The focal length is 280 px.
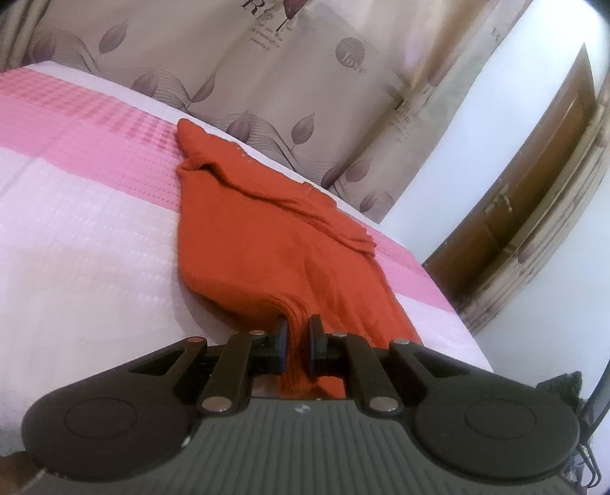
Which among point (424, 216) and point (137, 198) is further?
point (424, 216)

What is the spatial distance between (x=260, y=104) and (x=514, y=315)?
1899 millimetres

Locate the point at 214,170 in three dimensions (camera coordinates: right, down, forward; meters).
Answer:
(-0.119, -0.113, 0.355)

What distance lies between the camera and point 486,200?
3.439ft

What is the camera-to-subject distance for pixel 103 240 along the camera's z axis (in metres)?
0.176

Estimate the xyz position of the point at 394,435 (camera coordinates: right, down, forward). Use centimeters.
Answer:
(1.9, 3.8, 4.8)

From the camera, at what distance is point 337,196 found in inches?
30.67

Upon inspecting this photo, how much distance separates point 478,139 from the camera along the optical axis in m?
0.829

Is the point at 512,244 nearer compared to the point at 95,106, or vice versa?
the point at 95,106

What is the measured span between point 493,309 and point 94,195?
191.1 cm

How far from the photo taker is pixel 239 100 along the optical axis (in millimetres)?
549

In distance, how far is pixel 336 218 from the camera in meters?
0.577

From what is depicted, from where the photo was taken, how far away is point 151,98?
1.543 ft

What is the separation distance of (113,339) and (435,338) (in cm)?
48.7

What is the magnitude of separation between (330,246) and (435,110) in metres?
0.576

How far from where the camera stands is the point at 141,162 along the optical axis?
28.9cm

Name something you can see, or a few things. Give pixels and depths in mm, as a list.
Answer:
- orange knitted garment (267, 236): 341 mm
- brown wooden door (534, 190): 1133 mm
- white wall (484, 126): 793 mm

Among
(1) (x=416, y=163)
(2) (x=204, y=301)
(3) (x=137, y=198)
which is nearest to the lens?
(2) (x=204, y=301)
